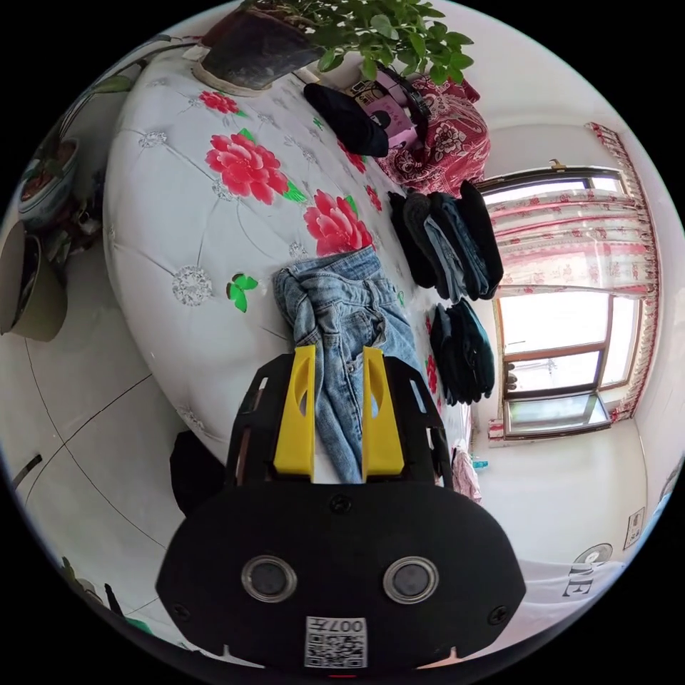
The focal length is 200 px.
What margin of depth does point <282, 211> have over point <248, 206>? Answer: about 4.9 cm
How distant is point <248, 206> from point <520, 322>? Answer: about 262.8 cm
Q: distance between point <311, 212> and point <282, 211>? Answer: about 7.0 cm
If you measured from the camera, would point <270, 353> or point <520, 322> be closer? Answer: point <270, 353>
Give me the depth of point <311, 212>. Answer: about 30.5 cm
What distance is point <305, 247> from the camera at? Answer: about 28.6 cm
